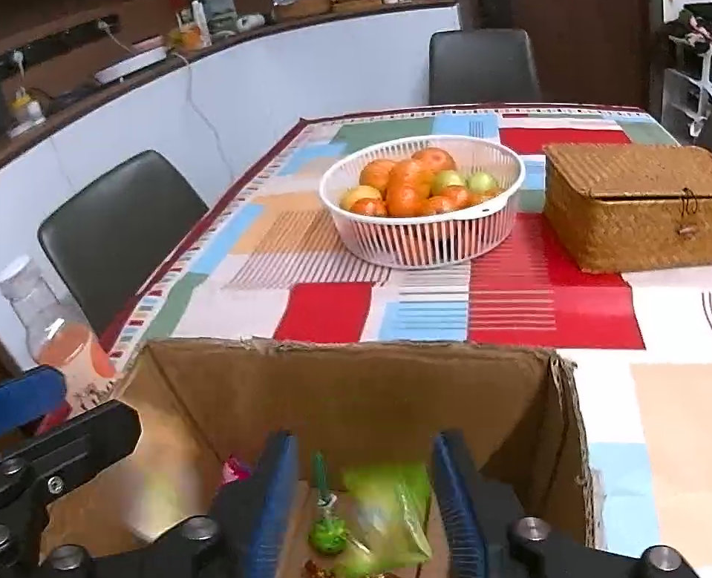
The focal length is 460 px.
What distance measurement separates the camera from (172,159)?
134.7 cm

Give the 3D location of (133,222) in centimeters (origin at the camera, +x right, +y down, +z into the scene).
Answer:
(-45.0, -14.1, 84.6)

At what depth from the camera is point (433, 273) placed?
498 mm

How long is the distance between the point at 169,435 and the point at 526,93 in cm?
154.0

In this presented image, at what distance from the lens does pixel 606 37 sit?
177.3cm

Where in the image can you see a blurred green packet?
(384, 513)

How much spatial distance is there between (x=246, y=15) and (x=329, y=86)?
0.552 m

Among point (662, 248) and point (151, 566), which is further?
point (662, 248)

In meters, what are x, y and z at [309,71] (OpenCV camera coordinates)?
(-0.204, -0.946, 1.825)

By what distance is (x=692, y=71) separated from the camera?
1433 millimetres

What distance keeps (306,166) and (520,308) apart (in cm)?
55.5

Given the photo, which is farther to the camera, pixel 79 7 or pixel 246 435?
pixel 79 7

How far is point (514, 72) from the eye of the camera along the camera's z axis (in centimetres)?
139.8

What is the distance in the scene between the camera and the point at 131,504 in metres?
0.218

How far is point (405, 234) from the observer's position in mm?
476

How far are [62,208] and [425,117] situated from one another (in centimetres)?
79.0

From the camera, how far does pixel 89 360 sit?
0.352 meters
